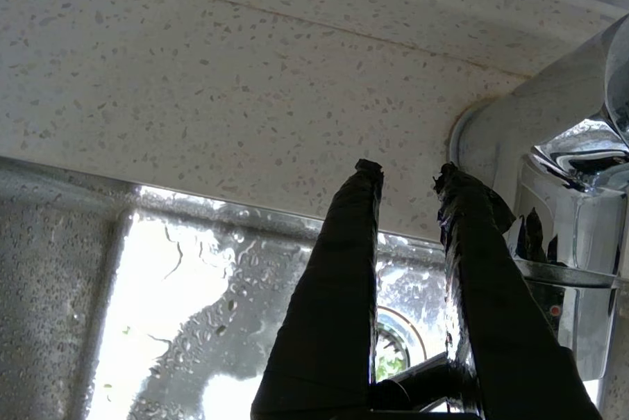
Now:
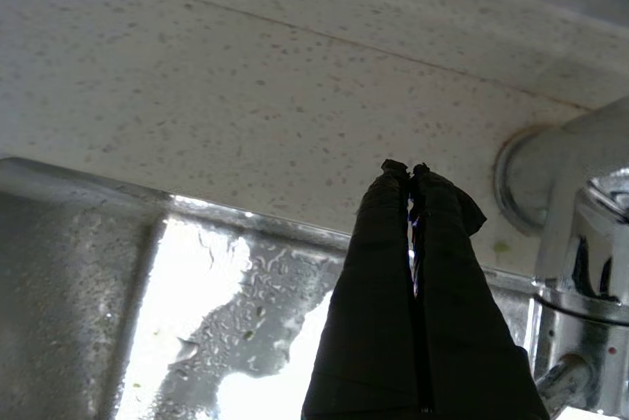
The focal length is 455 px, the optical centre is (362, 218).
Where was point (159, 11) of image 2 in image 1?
out of view
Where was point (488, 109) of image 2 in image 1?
[439, 83]
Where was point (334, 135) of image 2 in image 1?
[282, 114]
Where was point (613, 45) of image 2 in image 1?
[558, 11]
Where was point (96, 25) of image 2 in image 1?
[27, 6]
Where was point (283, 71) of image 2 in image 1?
[227, 50]
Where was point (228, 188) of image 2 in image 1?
[174, 172]
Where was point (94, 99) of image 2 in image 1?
[28, 83]
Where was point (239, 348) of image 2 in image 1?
[211, 343]
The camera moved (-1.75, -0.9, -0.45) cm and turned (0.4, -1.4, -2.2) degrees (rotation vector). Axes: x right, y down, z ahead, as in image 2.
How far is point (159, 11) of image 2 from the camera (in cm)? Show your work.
In image 1: out of view, so can't triangulate
Estimated depth: about 21.8 cm
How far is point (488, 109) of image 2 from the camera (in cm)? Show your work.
In image 1: (439, 83)
Lens distortion: small
With the camera's turn undone = (439, 83) rotated by (-0.4, 1.4, 2.2) degrees = (455, 89)
Disparity in x = 455 - 488 = -33 px
Pixels from centre = 455 - 362 = 93 px
Depth = (focal length * move right - pixels from centre * move ahead) / disparity = (455 * (-1.75) - 93 * (-0.45)) / (-33) = (-796.25 - (-41.85)) / (-33) = -754.4 / (-33) = 22.9 cm
